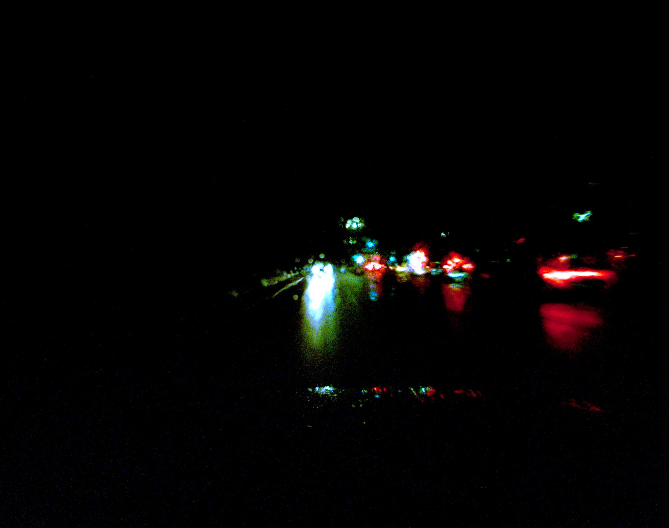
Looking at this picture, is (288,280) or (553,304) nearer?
(553,304)

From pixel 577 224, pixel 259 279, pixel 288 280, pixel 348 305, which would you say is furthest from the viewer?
pixel 577 224

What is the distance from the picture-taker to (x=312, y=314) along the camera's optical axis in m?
7.76

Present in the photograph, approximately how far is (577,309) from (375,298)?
6.78 metres

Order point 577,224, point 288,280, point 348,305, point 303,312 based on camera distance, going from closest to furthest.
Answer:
point 303,312, point 348,305, point 288,280, point 577,224

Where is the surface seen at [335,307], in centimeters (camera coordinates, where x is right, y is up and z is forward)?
(-2, -155, 895)

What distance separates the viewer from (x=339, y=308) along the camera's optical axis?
329 inches

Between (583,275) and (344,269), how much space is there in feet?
74.8

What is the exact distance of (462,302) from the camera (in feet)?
30.2

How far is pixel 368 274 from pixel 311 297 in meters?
18.3

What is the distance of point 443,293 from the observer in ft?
39.1

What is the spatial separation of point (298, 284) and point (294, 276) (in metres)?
6.88

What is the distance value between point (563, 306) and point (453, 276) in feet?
29.4

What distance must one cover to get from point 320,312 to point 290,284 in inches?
404

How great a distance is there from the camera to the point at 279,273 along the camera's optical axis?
743 inches

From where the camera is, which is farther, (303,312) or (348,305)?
(348,305)

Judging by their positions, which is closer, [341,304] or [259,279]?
[341,304]

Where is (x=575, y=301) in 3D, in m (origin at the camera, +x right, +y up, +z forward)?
(8.47, -1.24, 8.29)

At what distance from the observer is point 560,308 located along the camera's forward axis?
26.2 ft

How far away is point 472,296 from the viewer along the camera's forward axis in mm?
10583

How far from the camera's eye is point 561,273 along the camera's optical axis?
27.2ft

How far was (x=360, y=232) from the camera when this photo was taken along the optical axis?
29.2 metres

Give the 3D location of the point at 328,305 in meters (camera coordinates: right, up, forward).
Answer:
(-0.29, -1.54, 9.38)
